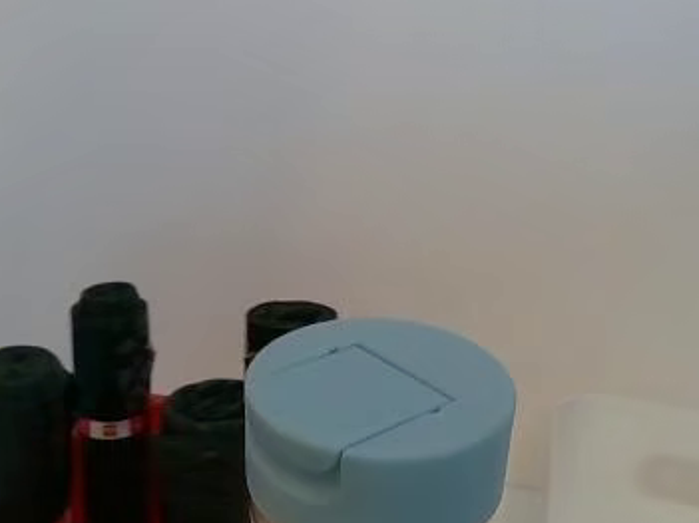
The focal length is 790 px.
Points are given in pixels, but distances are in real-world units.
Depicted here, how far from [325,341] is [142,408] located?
297mm

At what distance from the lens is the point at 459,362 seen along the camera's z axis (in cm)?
13.7

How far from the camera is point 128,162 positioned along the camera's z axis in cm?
55.3

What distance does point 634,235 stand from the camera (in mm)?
494

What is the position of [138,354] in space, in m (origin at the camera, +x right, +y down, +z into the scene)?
(-0.108, 0.048, 0.399)

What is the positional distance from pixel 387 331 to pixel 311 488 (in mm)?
37

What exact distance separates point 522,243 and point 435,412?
40.2cm

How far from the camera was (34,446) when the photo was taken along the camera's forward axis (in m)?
0.304

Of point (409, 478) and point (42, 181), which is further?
point (42, 181)

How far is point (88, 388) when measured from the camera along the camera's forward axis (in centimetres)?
40.0

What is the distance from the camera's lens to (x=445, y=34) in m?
0.486

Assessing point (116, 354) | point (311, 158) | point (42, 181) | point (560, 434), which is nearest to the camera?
point (116, 354)

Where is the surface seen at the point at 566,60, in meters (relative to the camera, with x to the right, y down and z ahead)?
(0.128, -0.117, 0.475)

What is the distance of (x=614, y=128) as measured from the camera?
480 mm

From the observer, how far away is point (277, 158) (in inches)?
20.87

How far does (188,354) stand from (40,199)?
0.155 metres

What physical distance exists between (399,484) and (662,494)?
0.399 m

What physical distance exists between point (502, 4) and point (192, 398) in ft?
0.997

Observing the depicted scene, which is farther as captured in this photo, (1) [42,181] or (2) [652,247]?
(1) [42,181]

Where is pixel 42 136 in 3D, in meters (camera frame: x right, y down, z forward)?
(-0.215, -0.087, 0.561)

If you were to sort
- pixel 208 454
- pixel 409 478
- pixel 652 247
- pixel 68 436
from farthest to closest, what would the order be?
pixel 652 247
pixel 68 436
pixel 208 454
pixel 409 478

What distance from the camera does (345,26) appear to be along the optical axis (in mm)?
497

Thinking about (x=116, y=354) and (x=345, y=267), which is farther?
(x=345, y=267)
